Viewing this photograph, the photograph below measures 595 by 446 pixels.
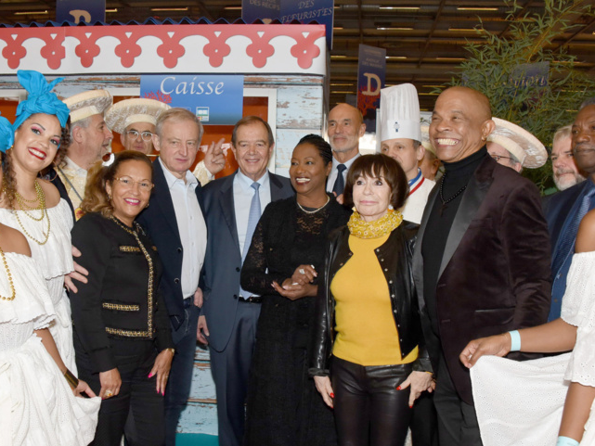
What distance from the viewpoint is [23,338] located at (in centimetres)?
219

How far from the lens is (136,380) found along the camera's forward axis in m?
2.78

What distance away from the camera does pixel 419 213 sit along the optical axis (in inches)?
144

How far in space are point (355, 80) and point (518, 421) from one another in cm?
1395

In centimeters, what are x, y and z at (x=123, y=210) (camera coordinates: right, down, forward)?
(-82, -6, 284)

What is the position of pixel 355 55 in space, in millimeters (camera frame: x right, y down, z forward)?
(1297, -3732, 13502)

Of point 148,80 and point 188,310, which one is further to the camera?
point 148,80

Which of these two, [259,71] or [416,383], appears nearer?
[416,383]

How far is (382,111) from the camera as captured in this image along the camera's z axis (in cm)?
405

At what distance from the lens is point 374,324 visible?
2.67 metres

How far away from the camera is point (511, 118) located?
3.92 metres

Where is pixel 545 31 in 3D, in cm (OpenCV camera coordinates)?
(158, -122, 391)

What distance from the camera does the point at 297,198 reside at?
335 centimetres

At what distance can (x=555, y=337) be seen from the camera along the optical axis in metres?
2.13

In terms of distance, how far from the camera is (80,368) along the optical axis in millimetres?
2750

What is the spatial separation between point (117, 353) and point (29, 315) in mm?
627

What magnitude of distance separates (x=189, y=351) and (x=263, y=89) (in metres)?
2.20

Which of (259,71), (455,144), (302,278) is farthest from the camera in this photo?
(259,71)

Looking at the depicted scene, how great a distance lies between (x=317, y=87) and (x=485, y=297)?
8.83 feet

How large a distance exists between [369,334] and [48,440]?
4.41 feet

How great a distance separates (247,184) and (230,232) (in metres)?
0.34

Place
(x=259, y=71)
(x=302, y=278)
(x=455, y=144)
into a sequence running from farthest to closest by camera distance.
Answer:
1. (x=259, y=71)
2. (x=302, y=278)
3. (x=455, y=144)
